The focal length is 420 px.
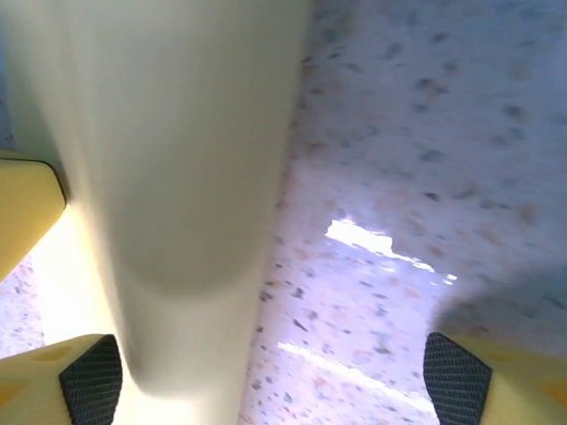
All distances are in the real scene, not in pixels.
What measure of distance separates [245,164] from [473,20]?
50 mm

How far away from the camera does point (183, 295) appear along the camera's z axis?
10.9 cm

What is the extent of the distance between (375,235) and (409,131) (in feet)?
0.077

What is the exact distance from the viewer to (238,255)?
0.333 feet

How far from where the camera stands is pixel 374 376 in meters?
0.108

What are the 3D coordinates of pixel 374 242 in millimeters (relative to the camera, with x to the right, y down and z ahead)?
(19, 7, 91)

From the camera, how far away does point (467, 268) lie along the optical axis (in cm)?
8.7

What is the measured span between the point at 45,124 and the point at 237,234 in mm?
59

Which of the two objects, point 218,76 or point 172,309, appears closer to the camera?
point 218,76

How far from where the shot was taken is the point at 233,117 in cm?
8.5

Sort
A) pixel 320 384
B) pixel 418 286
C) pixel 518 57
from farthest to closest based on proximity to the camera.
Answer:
pixel 320 384, pixel 418 286, pixel 518 57

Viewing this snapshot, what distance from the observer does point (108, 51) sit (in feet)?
0.283

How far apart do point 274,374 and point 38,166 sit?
8.6 centimetres

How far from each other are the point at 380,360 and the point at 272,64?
7.4 centimetres

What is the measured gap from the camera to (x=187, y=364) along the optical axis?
0.393 feet

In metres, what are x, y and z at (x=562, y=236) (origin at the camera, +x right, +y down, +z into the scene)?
(0.051, 0.004, 0.078)

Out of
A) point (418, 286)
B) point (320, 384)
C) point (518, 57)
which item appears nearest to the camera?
point (518, 57)

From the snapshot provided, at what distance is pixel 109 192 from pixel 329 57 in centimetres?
6.3

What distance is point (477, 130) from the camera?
7.4cm

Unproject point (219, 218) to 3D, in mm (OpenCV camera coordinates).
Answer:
(-15, 1, 97)

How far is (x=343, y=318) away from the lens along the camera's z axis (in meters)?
0.103

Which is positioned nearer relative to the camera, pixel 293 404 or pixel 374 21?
pixel 374 21
